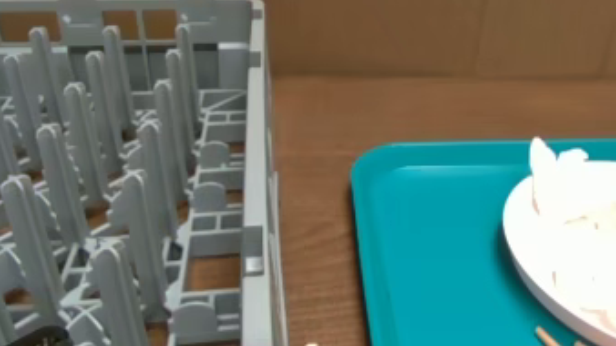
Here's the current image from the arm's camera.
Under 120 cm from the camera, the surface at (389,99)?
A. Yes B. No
A.
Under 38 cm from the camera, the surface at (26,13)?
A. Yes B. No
B.
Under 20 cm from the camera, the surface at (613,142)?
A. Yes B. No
B.
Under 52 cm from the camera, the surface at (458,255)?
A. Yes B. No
A.
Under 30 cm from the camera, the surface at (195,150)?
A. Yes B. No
B.
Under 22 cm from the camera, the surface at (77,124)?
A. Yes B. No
B.
